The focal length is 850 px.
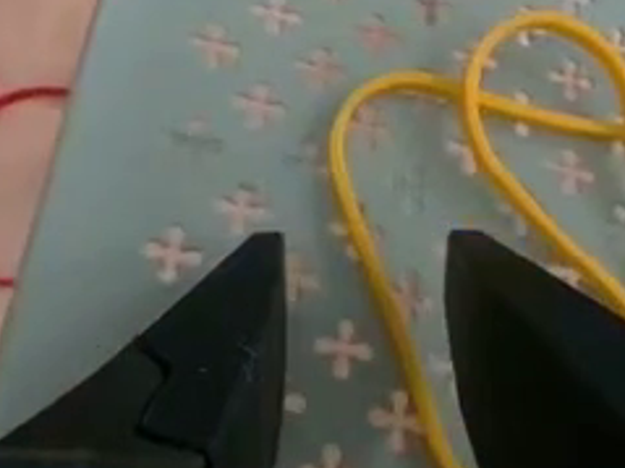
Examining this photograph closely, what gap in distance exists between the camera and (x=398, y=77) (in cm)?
12.3

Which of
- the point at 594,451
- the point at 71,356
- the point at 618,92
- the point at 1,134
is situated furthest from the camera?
the point at 1,134

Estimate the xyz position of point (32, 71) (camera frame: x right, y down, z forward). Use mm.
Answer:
(-93, -54, 278)

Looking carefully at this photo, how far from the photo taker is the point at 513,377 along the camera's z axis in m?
0.09

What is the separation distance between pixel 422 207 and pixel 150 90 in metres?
0.04

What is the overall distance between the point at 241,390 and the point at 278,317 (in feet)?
0.07

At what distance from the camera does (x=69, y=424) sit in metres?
0.06

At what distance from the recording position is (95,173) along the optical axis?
0.11 metres

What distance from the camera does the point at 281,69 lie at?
0.12m

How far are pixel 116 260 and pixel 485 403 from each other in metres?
0.05

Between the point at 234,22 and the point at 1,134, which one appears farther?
the point at 1,134

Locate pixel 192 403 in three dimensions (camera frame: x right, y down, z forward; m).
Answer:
(-0.009, 0.013, 0.066)

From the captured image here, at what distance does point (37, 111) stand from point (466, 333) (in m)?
0.21

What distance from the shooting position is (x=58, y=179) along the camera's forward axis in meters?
0.11

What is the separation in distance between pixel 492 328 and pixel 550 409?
0.047 feet

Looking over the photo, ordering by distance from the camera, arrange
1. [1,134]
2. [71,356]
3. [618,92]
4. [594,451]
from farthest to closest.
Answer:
[1,134]
[618,92]
[71,356]
[594,451]

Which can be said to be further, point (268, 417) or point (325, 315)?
point (325, 315)

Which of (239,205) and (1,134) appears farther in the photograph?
(1,134)

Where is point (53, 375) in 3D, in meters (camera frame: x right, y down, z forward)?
(-0.031, 0.017, 0.104)

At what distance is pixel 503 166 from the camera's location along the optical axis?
0.408 ft

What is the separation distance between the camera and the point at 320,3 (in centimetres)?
12.7

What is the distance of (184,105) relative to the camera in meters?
0.12
